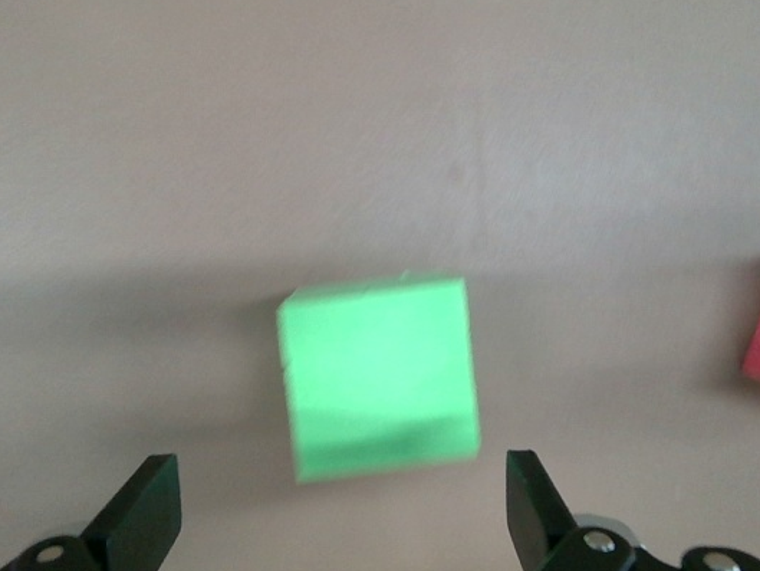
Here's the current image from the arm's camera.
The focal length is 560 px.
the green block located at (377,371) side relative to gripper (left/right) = Right
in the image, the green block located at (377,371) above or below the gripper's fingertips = Above
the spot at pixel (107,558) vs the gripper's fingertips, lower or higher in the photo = Lower
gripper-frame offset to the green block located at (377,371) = Right by 0.010 m, up by 0.020 m, forward by 0.023 m
